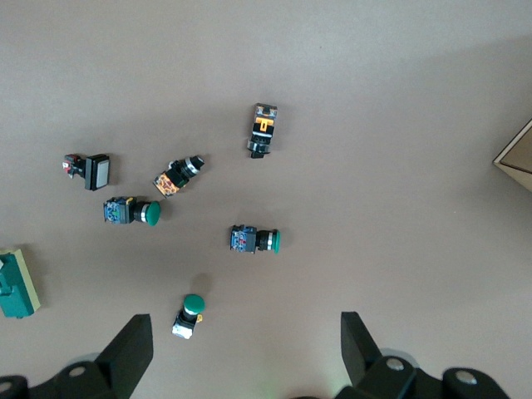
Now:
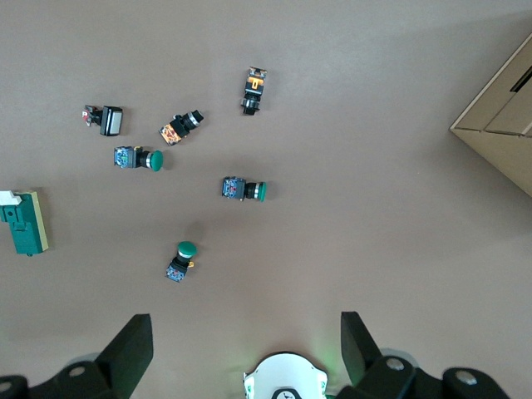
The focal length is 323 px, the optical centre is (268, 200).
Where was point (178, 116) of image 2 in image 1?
[174, 164]
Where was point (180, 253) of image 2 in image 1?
[187, 310]
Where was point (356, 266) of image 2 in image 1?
[382, 312]
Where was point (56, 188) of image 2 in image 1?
[41, 244]
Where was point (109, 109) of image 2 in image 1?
[93, 160]
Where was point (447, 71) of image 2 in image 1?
[492, 97]
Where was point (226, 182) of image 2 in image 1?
[234, 234]
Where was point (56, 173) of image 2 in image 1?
[40, 228]
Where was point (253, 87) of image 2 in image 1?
[262, 129]
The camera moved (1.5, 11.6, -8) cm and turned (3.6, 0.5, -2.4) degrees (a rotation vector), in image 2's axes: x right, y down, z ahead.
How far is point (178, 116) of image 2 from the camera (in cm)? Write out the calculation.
In image 1: (174, 164)
Lens distortion: small
Without the rotation = (174, 164) rotated by (-3.6, -0.5, 2.4) degrees = (173, 180)
Parallax in y = 180 - 116 = 64 px
Pixels from centre = 180 - 200 = -20 px
Depth = (focal length * move down - pixels from centre * move ahead) / parallax = (323 * 11.6 - (-20) * (-8)) / 64 = (3746.8 - 160) / 64 = 3586.8 / 64 = 56.0 cm
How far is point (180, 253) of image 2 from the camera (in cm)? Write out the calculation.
In image 1: (187, 310)
Lens distortion: small
Without the rotation = (187, 310) rotated by (-3.6, -0.5, 2.4) degrees = (177, 330)
Parallax in y = 330 - 253 = 77 px
Pixels from centre = 330 - 200 = 130 px
Depth = (focal length * move down - pixels from centre * move ahead) / parallax = (323 * 11.6 - 130 * (-8)) / 77 = (3746.8 - (-1040)) / 77 = 4786.8 / 77 = 62.2 cm
